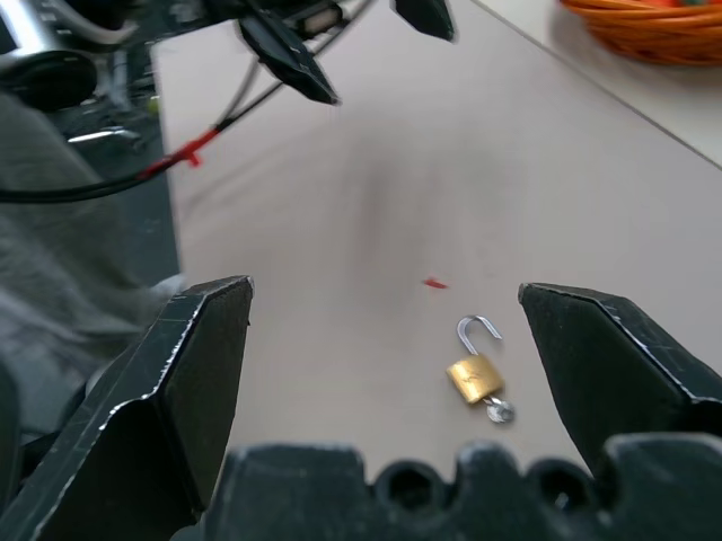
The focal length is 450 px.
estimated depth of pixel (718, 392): 5.7 cm.
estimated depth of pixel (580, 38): 42.0 cm.
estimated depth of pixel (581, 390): 7.8 cm.
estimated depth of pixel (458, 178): 34.7 cm.
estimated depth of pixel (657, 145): 32.9 cm.
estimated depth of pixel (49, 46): 27.2 cm.
